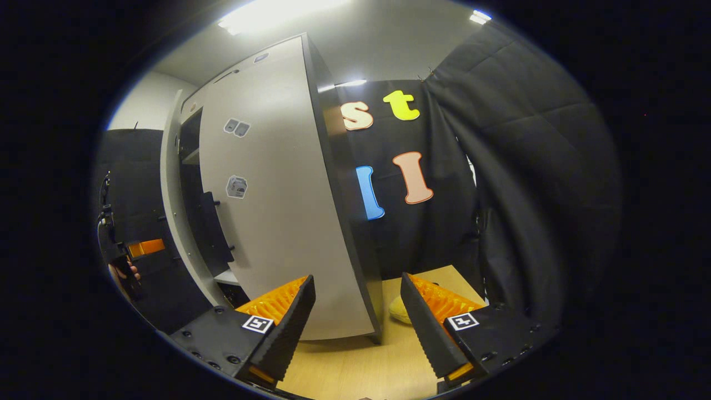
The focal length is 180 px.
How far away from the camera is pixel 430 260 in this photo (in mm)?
908

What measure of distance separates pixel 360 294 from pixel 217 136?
461 mm

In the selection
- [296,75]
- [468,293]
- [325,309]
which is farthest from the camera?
[468,293]

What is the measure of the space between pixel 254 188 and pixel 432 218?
87.8 centimetres

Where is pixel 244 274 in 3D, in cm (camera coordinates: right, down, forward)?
(-23.7, 16.9, 29.1)

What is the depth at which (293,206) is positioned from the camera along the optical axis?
27.6 centimetres

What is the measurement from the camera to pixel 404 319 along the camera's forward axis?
447 mm

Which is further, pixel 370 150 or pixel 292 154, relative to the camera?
pixel 370 150

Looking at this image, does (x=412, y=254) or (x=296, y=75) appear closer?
(x=296, y=75)

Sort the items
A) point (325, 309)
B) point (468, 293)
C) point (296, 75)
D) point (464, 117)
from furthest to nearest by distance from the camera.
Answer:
point (464, 117), point (468, 293), point (325, 309), point (296, 75)

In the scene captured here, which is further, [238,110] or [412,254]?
[412,254]

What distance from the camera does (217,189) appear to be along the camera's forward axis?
10.35 inches

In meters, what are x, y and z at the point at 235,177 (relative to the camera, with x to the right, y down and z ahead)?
(-0.220, -0.054, 0.263)

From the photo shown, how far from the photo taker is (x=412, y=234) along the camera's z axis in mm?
890

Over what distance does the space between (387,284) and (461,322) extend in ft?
2.760

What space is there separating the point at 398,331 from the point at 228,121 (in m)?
0.797

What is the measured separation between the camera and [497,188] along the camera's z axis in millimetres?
607

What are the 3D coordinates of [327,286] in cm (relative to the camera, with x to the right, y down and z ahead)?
(-5.4, 17.9, 29.9)

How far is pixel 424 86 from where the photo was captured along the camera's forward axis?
0.889 meters

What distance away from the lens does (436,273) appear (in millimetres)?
762

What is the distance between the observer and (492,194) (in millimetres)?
663

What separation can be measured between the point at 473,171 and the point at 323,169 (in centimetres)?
88.2

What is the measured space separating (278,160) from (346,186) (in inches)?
5.41
